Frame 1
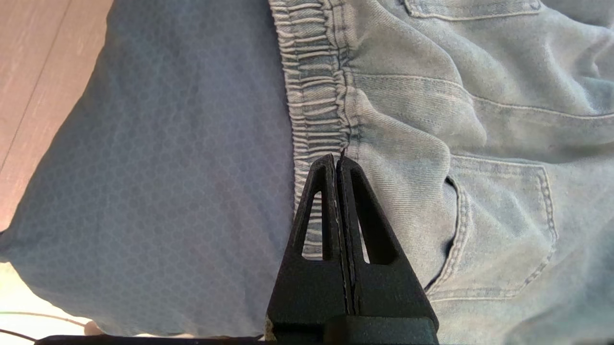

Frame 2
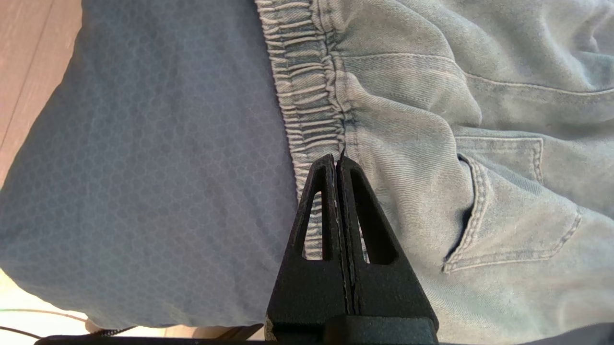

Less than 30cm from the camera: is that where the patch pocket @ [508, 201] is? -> Yep.
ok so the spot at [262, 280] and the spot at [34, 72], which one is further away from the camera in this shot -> spot at [34, 72]
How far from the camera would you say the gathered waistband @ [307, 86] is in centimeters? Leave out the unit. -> 21.5
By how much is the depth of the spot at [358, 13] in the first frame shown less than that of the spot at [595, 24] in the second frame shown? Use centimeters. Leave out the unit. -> 5.3
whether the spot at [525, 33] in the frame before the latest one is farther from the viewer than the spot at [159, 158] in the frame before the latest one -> Yep.
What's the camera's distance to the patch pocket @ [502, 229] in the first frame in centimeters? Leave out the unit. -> 23.4
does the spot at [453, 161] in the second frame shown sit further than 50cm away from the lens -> Nope.
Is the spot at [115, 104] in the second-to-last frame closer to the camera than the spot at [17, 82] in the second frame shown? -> Yep.
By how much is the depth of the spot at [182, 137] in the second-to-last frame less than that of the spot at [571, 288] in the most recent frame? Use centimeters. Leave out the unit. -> 5.3
